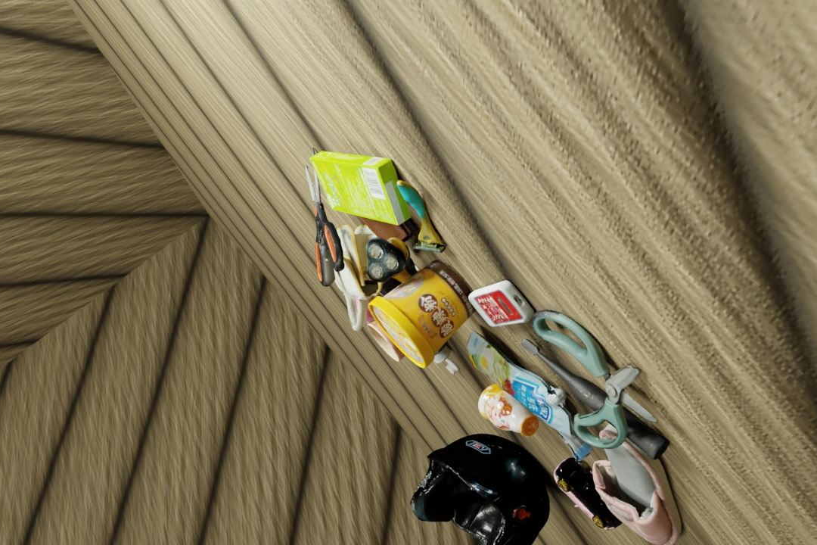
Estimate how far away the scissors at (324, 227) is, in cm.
110.8
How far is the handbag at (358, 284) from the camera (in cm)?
114.4
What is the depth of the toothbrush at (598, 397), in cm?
81.4
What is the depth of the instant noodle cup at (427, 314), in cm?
96.9
